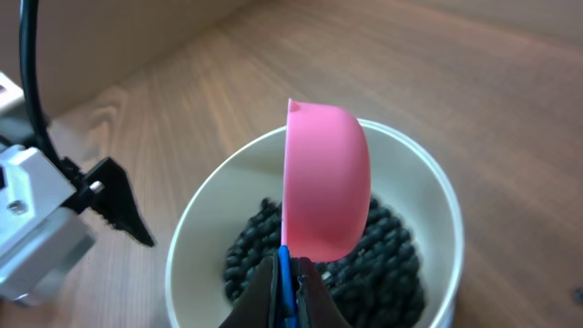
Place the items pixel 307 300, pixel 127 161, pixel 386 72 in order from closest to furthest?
1. pixel 307 300
2. pixel 386 72
3. pixel 127 161

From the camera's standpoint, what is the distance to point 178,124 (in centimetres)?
50.6

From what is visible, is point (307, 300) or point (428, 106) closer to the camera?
point (307, 300)

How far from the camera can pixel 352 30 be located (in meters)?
0.492

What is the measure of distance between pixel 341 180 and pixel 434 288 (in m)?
0.093

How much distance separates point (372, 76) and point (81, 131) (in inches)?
24.89

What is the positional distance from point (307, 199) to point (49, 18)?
0.849m

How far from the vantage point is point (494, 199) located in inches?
9.28

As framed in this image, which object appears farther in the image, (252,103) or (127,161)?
(127,161)

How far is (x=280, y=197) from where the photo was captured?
0.249 meters

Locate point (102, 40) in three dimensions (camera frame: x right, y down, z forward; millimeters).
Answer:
(-458, -302, 720)

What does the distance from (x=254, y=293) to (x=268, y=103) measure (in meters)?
0.398

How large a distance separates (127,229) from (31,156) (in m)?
0.125

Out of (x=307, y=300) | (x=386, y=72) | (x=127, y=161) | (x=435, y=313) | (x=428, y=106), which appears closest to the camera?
(x=307, y=300)

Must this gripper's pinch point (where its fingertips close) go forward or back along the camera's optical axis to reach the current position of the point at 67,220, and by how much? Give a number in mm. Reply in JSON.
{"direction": "forward", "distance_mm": 47}

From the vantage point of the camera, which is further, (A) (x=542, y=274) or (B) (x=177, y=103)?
(B) (x=177, y=103)

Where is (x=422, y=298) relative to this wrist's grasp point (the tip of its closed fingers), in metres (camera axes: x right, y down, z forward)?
(0.074, 0.039, 0.066)

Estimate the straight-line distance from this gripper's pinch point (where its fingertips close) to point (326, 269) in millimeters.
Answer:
113

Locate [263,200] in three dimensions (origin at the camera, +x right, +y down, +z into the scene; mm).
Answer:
(-20, 31, 243)

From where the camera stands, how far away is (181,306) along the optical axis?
0.552ft

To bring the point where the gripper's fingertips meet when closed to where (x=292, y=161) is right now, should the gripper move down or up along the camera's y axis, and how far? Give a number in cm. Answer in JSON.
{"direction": "up", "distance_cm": 3.5}

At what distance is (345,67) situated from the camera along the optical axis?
0.430 m

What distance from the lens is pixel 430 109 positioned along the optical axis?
32.0cm

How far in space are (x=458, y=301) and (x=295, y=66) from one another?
0.395 metres

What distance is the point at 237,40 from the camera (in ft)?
2.134

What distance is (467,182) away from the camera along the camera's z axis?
253 millimetres

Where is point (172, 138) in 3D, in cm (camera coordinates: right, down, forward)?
(-19.1, -4.0, 48.5)
